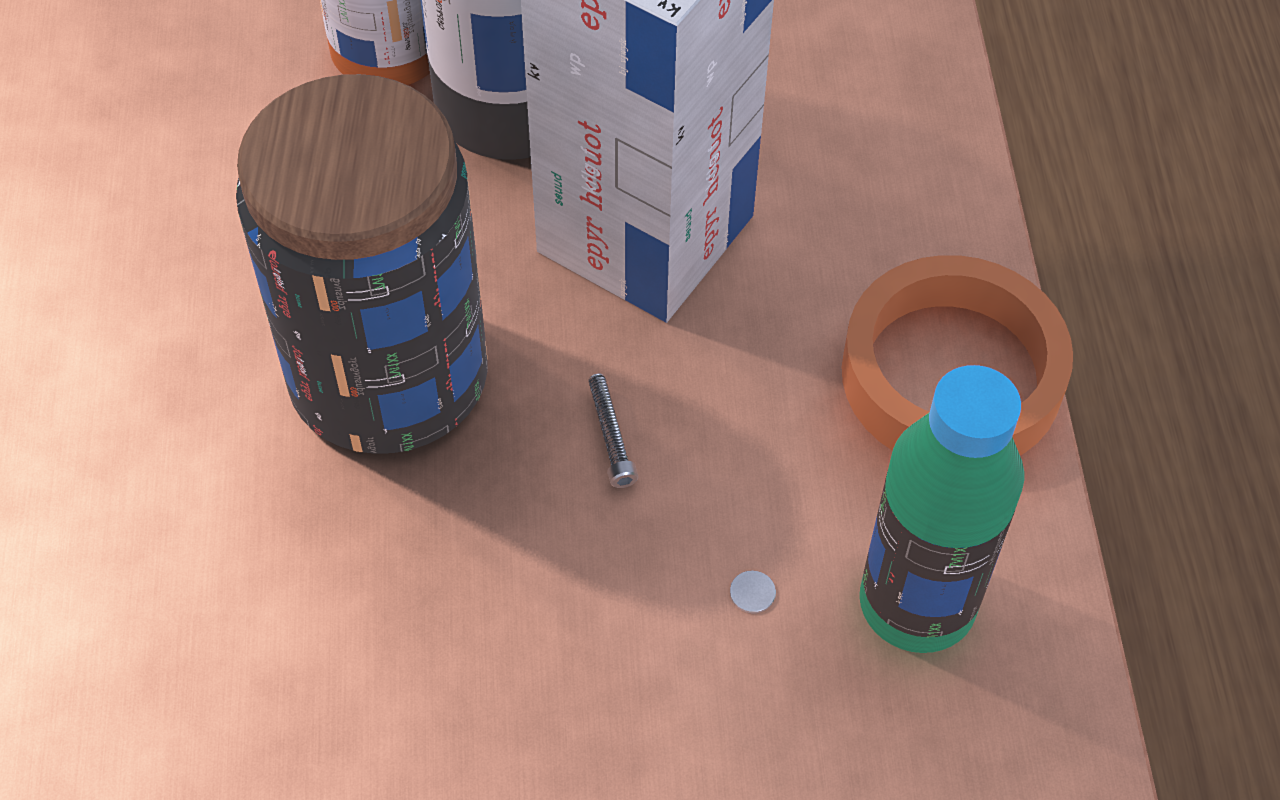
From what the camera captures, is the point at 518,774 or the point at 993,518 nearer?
the point at 993,518

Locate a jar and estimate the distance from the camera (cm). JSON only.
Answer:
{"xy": [365, 260], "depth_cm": 69.5}

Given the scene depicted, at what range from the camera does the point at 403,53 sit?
90.5 centimetres

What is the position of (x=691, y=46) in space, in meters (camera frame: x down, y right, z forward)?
(-0.134, 0.020, 0.708)

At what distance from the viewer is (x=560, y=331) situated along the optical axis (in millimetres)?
845

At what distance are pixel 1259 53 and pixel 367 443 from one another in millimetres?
1677

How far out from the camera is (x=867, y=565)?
748 millimetres

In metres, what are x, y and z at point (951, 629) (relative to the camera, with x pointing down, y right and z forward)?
(0.092, 0.124, 0.746)

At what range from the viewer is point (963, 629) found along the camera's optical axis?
0.754 meters

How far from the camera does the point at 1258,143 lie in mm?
2109

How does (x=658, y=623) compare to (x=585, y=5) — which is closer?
(x=585, y=5)

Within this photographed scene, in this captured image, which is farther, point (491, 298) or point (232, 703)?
point (491, 298)

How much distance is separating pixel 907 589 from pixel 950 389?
0.105 metres

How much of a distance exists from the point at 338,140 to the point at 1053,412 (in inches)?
12.79

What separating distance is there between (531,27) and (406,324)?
12.8 cm

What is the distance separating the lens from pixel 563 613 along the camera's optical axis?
769 millimetres

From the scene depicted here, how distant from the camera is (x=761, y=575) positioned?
777 millimetres

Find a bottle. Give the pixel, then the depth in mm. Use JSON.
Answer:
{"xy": [944, 513], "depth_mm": 669}

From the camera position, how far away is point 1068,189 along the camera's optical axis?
207.1 centimetres
